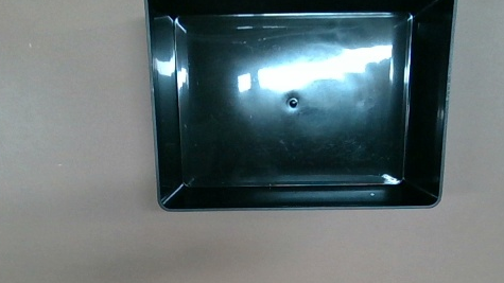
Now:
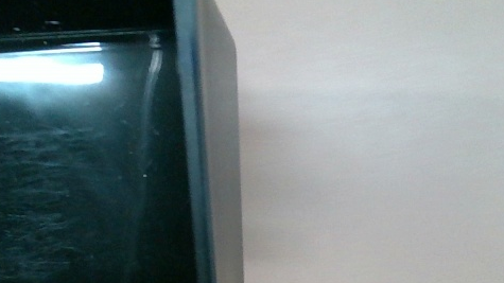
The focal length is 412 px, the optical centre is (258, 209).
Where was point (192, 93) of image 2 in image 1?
moved
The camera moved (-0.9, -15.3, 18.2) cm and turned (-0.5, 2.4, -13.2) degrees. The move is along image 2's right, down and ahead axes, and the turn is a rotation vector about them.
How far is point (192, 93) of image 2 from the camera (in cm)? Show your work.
Match in image 1: it moved, so can't triangulate
Estimated depth ≈ 7.5 cm
